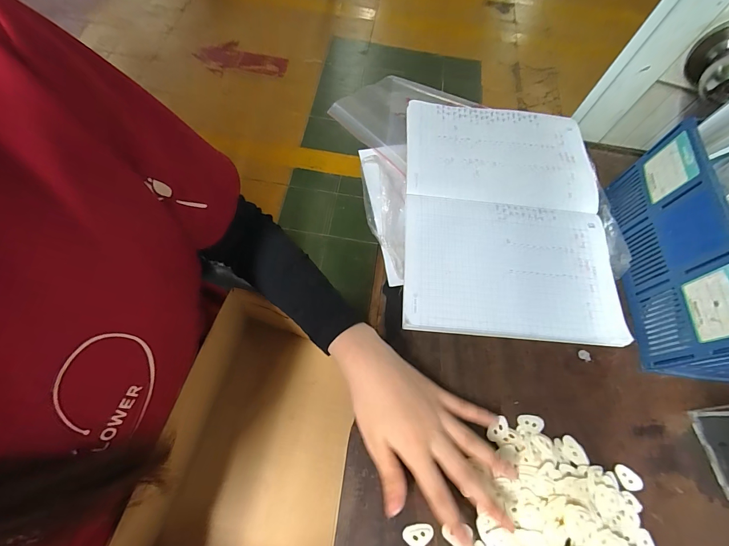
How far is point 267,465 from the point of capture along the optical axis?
43.2 cm

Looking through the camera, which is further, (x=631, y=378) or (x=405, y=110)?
(x=405, y=110)

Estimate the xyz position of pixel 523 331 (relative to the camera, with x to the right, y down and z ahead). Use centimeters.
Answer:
(17.3, 6.3, 36.0)

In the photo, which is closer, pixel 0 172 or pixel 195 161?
pixel 0 172

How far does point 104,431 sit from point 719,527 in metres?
0.530

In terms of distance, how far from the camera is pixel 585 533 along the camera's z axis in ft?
0.938

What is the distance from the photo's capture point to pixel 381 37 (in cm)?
199.8

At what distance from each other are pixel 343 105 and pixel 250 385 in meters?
0.437

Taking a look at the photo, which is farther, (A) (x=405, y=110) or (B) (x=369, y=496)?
(A) (x=405, y=110)

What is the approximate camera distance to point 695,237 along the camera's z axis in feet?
1.036

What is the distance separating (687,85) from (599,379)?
15.86 inches

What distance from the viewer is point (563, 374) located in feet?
1.162

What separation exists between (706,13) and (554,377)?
0.433 metres

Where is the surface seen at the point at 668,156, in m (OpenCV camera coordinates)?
(0.329, -0.126, 0.360)

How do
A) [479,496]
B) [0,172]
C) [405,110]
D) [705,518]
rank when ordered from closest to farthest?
[0,172], [479,496], [705,518], [405,110]

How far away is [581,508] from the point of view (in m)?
0.292

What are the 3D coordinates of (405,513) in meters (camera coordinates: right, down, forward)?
(0.036, 0.212, 0.293)

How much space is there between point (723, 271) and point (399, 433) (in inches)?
12.45

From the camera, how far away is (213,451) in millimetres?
439

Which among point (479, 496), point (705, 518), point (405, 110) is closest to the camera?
point (479, 496)

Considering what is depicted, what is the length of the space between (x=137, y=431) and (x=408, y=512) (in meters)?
0.236

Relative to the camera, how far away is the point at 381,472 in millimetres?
284

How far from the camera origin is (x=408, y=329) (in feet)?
1.184
